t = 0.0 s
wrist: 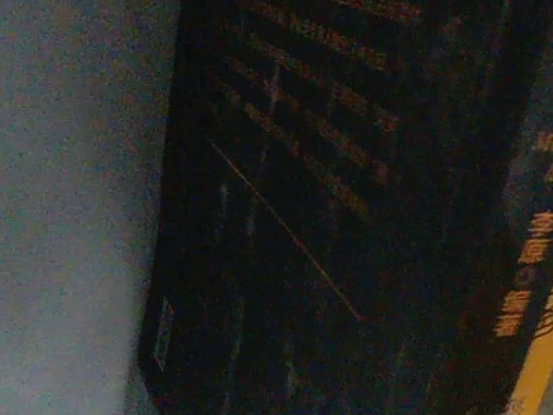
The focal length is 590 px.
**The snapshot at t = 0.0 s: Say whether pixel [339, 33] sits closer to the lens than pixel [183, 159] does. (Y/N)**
Y

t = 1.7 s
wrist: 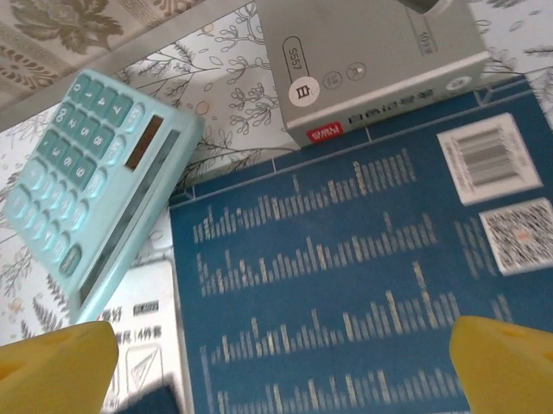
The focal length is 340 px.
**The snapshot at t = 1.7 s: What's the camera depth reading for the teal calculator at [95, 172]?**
193 millimetres

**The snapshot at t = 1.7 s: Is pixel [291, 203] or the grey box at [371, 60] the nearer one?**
the grey box at [371, 60]

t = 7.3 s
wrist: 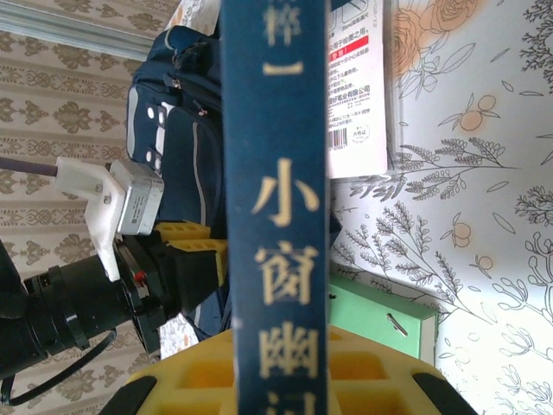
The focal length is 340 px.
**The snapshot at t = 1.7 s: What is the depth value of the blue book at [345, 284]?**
152 millimetres

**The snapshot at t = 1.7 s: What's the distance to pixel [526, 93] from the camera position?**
146 millimetres

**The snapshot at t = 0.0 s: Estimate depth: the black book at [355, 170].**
94 millimetres

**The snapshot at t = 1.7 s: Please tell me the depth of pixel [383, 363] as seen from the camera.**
142 millimetres

